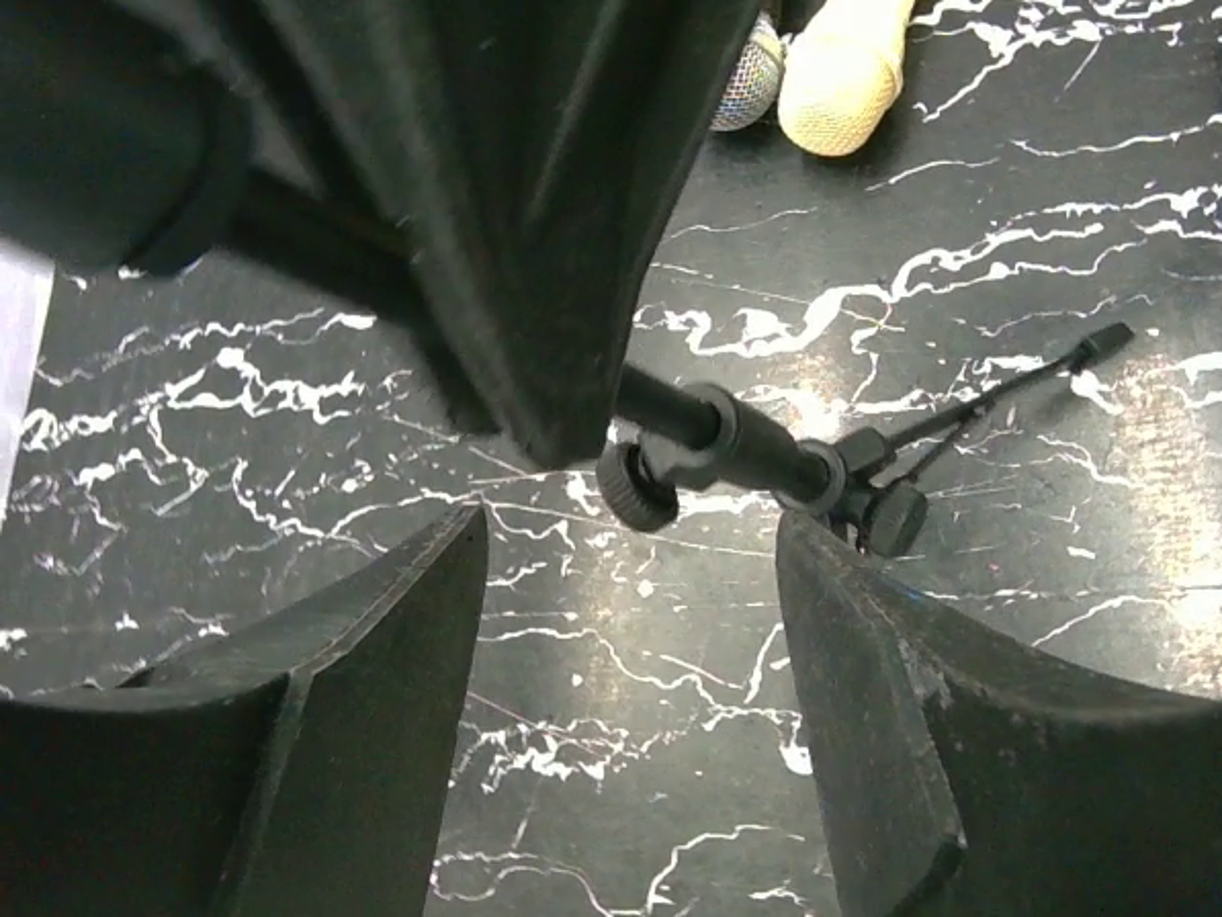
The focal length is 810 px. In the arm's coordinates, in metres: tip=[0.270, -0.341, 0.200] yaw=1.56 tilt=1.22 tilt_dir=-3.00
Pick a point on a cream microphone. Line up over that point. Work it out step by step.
Cream microphone: pixel (848, 58)
Where the gripper would land: (811, 615)
Error right in the picture ≈ 0.036 m
Error up in the picture ≈ 0.215 m
Picture right, in the arm's axes = (cos(yaw), sin(yaw)) = (cos(1.56), sin(1.56)) = (0.011, 1.000)
Picture up, in the arm's axes = (-sin(yaw), cos(yaw)) = (-1.000, 0.011)
Move = error right * picture right + error up * picture up = 0.036 * (0.011, 1.000) + 0.215 * (-1.000, 0.011) = (-0.215, 0.038) m
Target = tip + move = (0.270, -0.341) + (-0.215, 0.038) = (0.055, -0.303) m
Length of the move = sqrt((-0.215)^2 + 0.038^2) = 0.218 m
Lined up before the move (within 0.02 m)? 0.218 >= 0.02, so no
